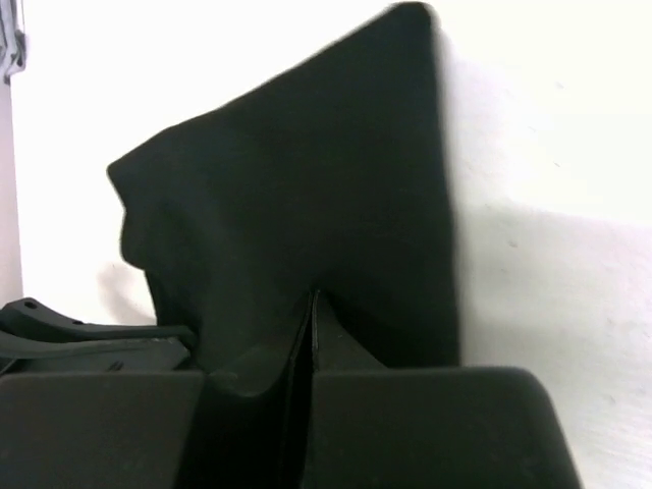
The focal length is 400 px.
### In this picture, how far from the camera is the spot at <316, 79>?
17 centimeters

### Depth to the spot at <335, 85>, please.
16 centimeters

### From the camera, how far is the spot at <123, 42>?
30 centimeters

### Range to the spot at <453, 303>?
14 centimeters

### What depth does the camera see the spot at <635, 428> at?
11 centimeters

